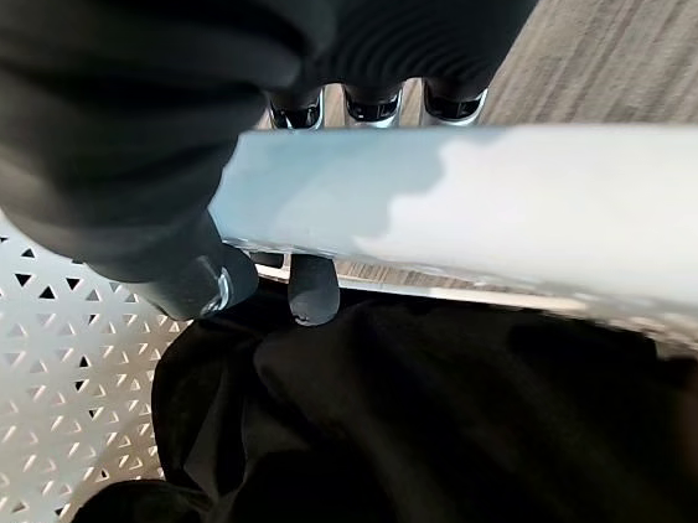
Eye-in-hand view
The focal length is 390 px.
the spot at (558, 284) depth value	8.6 cm
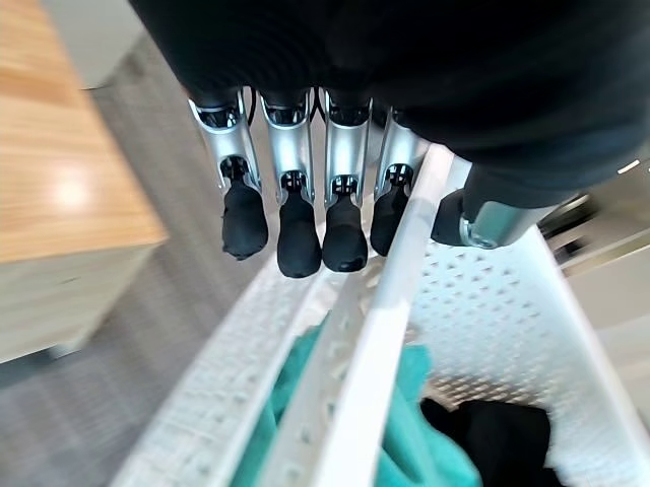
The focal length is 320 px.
the spot at (223, 152) depth value	11.8 cm
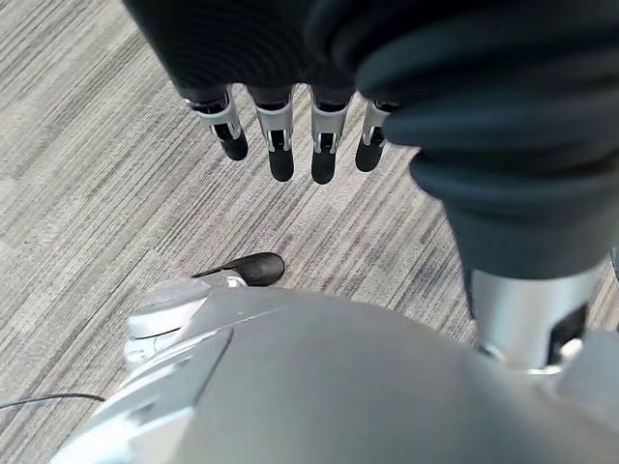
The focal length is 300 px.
the spot at (113, 40) depth value	56.9 cm
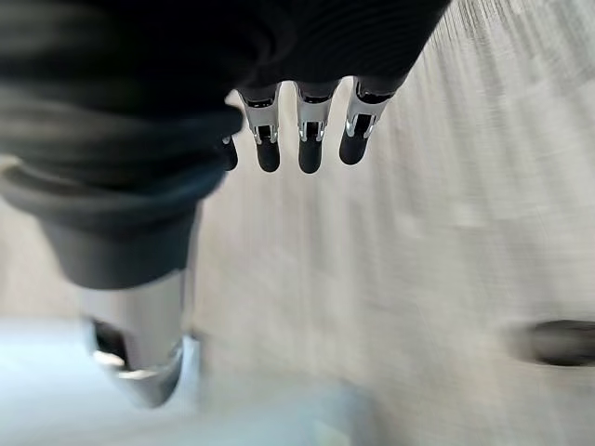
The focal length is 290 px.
the spot at (68, 249) depth value	4.9 cm
